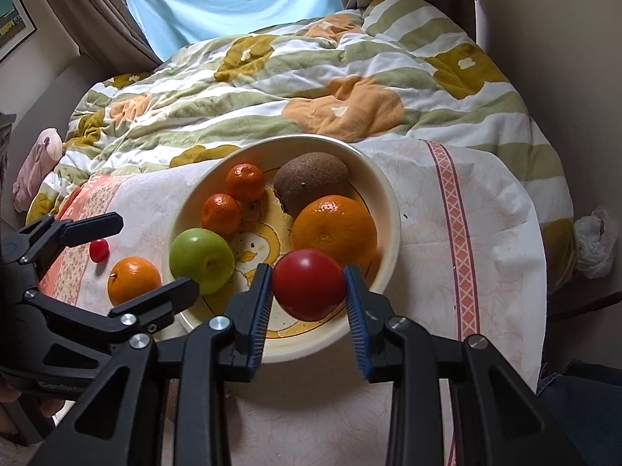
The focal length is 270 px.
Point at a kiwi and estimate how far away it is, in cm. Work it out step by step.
Location: (310, 177)
Opposite edges: (275, 195), (347, 168)
Size in the image = sqrt((347 - 275)**2 + (195 - 168)**2) = 77 px
True size ~ 6.1 cm
Depth = focal length * true size / size in the image = 270 * 6.1 / 77 = 21.4 cm
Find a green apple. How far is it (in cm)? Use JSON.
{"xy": [201, 260], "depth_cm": 18.4}
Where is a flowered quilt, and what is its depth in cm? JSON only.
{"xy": [306, 80], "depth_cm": 65.5}
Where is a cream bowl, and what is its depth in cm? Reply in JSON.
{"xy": [387, 185], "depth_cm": 19.4}
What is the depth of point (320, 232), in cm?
16.8
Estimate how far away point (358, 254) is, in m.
0.16
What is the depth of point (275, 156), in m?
0.26
